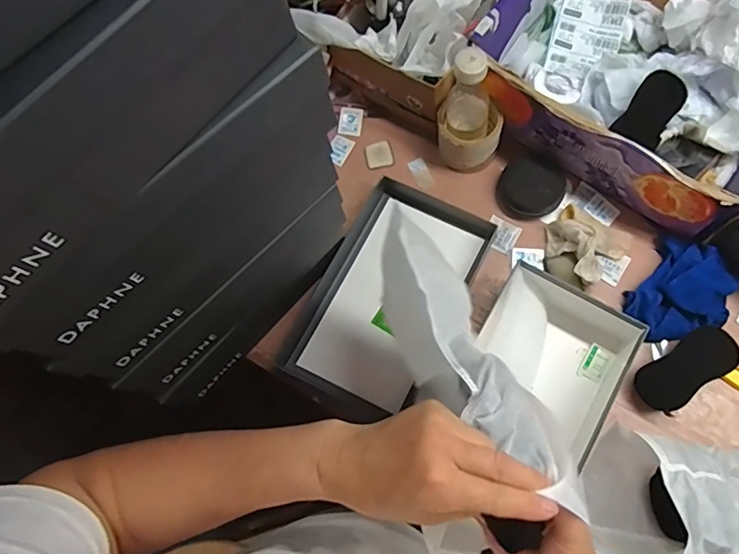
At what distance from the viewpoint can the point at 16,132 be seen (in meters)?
0.27

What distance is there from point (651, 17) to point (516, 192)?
34.2 cm

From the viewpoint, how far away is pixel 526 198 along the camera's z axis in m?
0.71

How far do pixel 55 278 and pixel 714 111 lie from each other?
2.571 feet

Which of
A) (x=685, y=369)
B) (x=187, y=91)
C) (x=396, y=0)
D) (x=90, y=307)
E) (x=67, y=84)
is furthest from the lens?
(x=396, y=0)

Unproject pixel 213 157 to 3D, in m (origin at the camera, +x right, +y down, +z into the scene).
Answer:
(-0.108, -0.085, 0.384)

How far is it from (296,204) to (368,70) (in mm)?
331

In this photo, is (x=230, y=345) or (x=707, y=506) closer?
(x=707, y=506)

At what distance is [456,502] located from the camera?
0.28 m

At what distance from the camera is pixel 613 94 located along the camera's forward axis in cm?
67.4

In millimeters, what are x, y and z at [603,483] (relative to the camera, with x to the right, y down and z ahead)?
(270, 238, 548)

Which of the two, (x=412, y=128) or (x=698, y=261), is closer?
(x=698, y=261)

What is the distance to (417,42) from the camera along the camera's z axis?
702 millimetres

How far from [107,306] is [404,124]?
1.682ft

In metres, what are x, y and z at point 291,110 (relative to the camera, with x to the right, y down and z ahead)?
(-0.056, -0.127, 0.402)

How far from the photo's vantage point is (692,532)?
0.42 meters

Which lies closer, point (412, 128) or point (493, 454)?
point (493, 454)

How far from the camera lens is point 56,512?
1.071 ft

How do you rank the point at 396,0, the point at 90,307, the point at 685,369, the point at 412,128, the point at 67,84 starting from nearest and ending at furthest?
the point at 67,84 < the point at 90,307 < the point at 685,369 < the point at 396,0 < the point at 412,128

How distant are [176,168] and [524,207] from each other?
495 mm

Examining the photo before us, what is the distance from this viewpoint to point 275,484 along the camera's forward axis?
0.34m

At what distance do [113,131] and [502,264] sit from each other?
52.6 cm

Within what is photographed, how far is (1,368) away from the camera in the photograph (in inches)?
52.05
